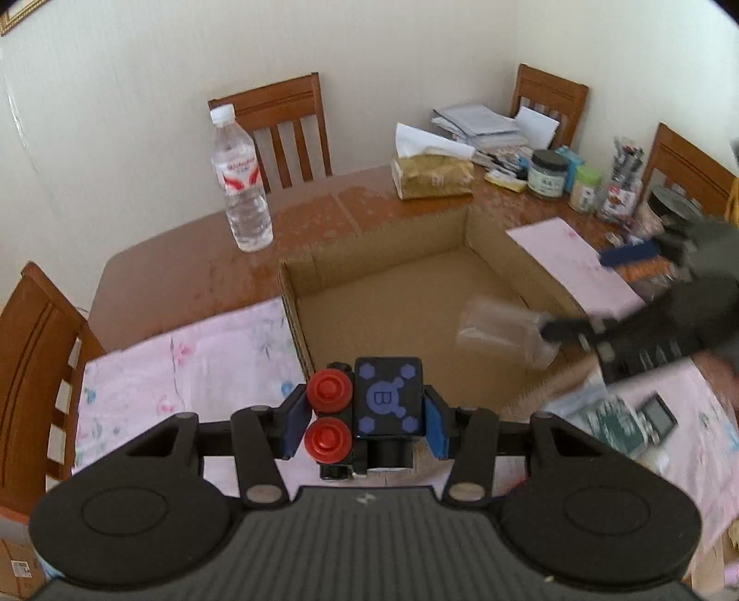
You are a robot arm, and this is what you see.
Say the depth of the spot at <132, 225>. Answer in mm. The spot at <132, 225> is at a depth of 1084mm.
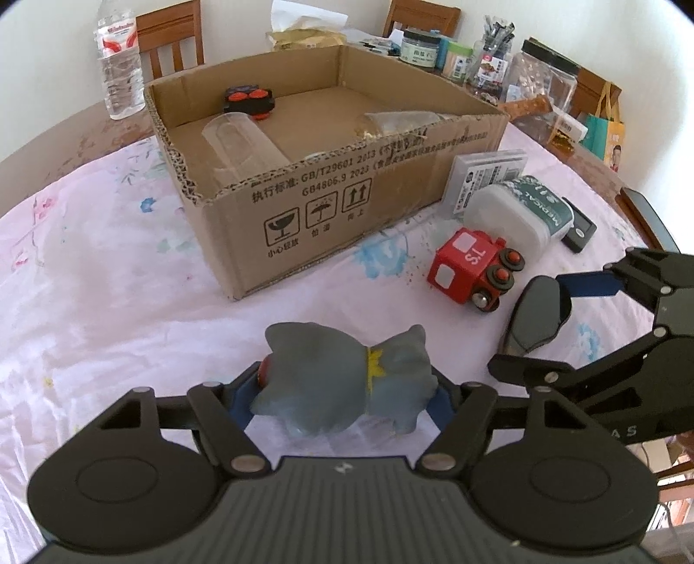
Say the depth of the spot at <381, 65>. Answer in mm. The spot at <381, 65> is at a depth of 296mm.
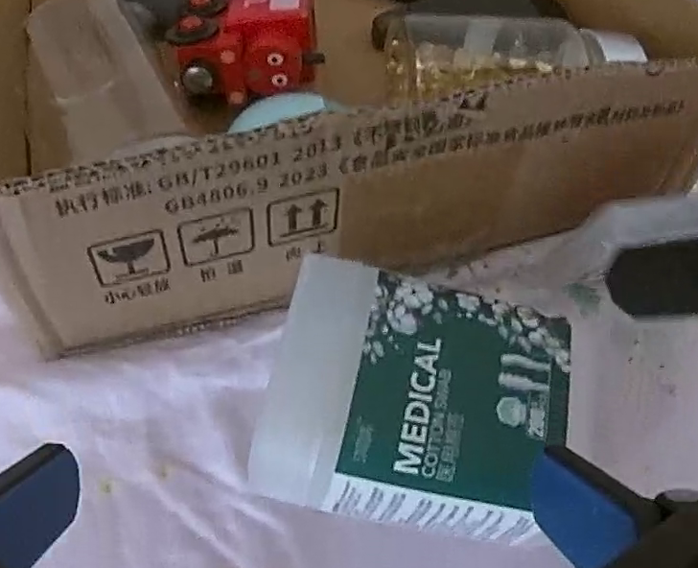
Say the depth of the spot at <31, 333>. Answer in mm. The spot at <31, 333> is at a depth of 192mm.
